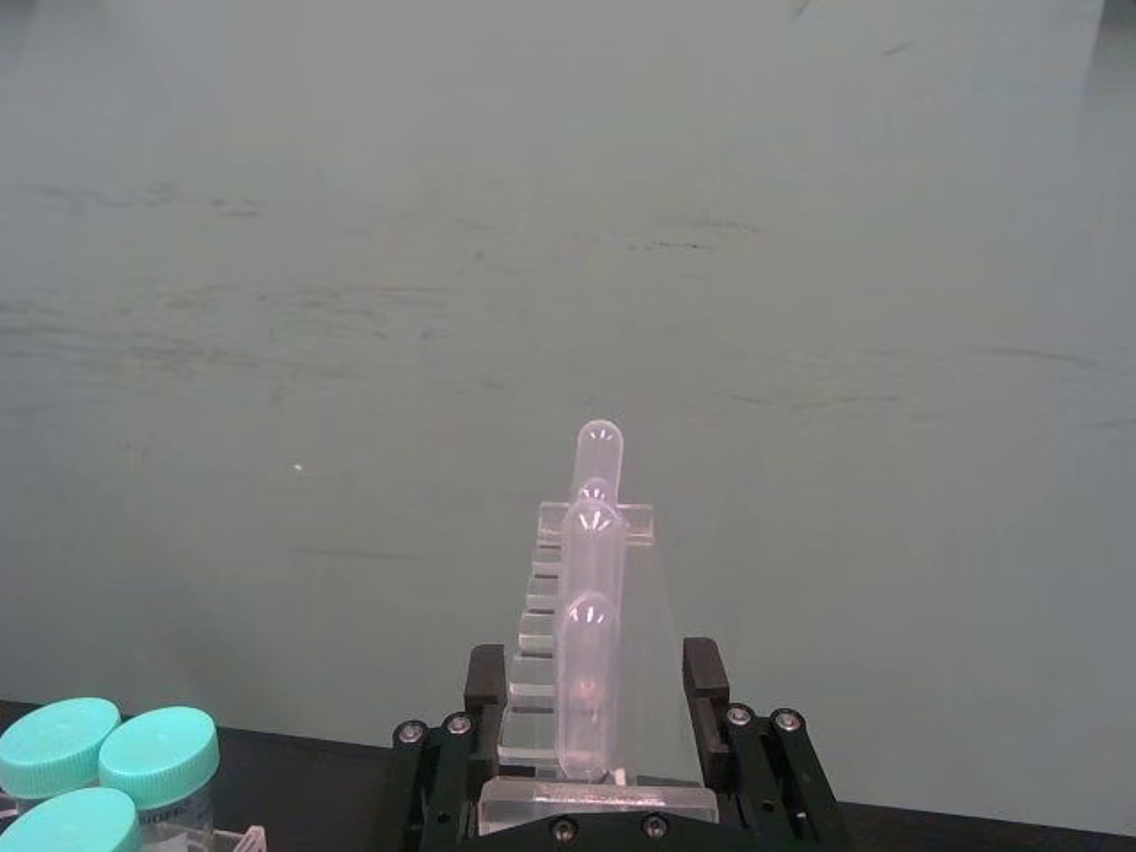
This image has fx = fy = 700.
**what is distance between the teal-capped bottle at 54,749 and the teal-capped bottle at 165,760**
3.8 cm

